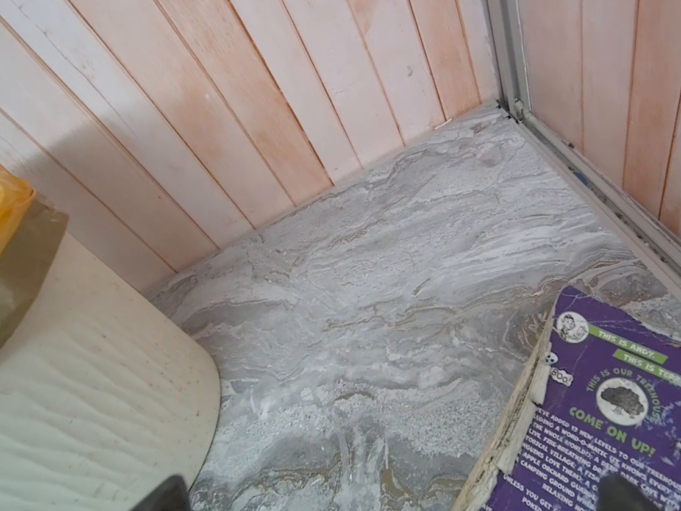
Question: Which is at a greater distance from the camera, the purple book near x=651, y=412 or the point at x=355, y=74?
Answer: point at x=355, y=74

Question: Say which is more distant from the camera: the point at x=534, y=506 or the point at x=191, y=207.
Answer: point at x=191, y=207

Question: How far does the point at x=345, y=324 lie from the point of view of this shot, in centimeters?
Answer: 42.6

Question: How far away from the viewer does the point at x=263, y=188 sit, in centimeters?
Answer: 61.0

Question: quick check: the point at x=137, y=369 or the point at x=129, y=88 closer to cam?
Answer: point at x=137, y=369

